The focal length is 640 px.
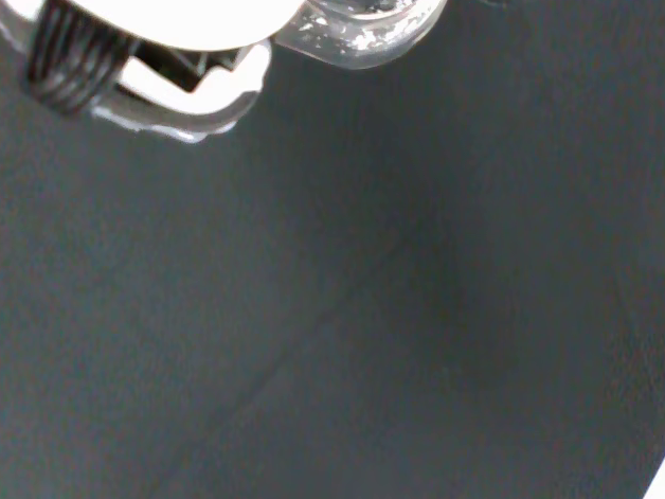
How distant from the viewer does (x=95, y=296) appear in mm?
348

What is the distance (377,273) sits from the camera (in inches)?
18.44

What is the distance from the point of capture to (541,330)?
596mm

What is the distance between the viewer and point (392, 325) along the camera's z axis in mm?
482

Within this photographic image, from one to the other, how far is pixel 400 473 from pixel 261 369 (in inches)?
6.34

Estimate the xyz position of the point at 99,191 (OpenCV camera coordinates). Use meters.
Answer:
(-0.123, -0.031, 0.344)

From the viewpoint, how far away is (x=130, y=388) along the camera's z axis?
0.364 meters

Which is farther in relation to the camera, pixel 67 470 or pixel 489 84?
pixel 489 84

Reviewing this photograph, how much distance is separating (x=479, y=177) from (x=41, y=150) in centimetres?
33.2

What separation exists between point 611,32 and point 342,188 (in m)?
0.359

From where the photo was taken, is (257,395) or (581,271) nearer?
(257,395)

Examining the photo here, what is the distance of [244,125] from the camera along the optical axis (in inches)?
15.45

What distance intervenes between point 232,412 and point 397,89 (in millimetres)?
251

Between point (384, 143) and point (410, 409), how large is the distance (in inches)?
8.06

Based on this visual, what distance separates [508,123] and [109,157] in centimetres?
33.6

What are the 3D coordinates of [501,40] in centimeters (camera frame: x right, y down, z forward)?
(13.7, -17.0, 52.9)

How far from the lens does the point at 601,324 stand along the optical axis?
657 mm

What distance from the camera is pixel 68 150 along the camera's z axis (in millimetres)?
333

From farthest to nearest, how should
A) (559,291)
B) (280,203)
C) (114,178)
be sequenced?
(559,291) > (280,203) > (114,178)

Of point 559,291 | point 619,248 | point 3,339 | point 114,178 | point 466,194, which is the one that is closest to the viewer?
point 3,339

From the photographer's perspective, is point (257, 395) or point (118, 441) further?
point (257, 395)

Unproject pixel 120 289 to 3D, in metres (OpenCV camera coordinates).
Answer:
(-0.116, 0.022, 0.355)

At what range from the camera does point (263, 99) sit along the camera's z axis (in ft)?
1.309
